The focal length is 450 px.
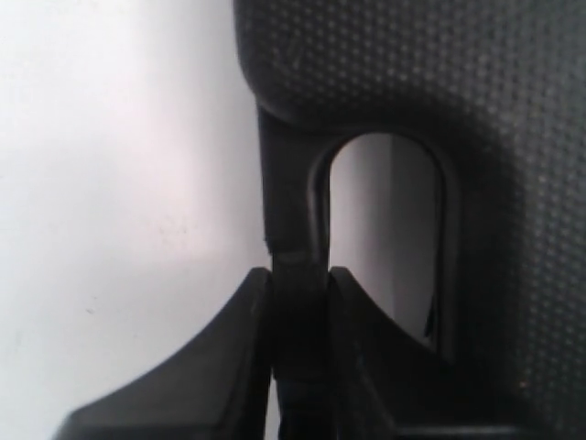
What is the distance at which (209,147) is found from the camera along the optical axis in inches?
5.22

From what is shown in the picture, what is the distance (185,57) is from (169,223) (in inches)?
1.96

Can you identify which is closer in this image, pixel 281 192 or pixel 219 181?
pixel 281 192

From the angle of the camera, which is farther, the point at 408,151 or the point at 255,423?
the point at 408,151

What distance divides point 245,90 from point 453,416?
9.8 centimetres

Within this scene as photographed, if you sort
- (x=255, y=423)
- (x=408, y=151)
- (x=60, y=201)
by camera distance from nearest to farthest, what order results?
(x=255, y=423), (x=408, y=151), (x=60, y=201)

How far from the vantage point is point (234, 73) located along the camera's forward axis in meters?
0.126

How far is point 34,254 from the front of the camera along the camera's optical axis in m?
0.151

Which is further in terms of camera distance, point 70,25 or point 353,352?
point 70,25

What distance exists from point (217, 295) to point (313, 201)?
0.064 m

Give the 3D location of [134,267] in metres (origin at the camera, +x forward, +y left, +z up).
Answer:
(0.146, 0.051, -0.021)

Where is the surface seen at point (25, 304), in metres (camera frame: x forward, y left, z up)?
(0.156, 0.091, -0.035)

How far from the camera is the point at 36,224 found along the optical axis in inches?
5.85

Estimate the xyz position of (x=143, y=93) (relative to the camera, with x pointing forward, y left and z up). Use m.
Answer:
(0.133, 0.043, 0.031)

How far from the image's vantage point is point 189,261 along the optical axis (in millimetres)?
142

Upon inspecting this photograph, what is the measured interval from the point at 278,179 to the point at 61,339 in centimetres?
11.3

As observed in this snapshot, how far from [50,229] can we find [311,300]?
0.315 ft

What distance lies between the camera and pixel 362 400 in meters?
0.060

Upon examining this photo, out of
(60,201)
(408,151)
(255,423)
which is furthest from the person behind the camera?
(60,201)

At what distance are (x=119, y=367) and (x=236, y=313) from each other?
0.287ft

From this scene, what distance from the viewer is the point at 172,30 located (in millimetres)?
127

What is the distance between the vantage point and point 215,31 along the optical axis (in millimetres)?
125

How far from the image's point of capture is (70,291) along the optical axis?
0.499ft
